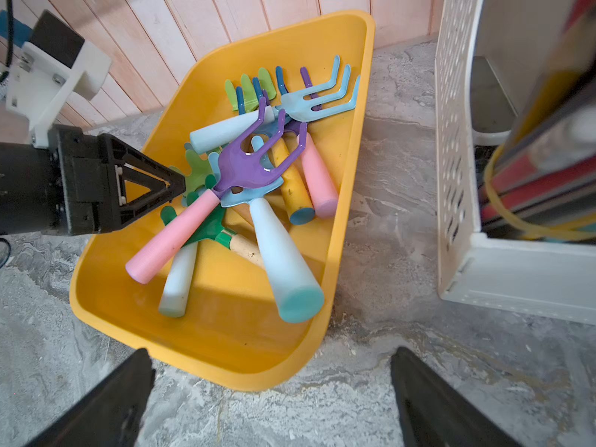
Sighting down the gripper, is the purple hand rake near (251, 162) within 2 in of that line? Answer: Yes.
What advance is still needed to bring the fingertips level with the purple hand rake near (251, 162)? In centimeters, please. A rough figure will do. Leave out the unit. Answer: 18
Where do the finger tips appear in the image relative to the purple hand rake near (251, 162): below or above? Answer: Below.
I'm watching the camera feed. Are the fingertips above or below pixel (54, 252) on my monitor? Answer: Below.
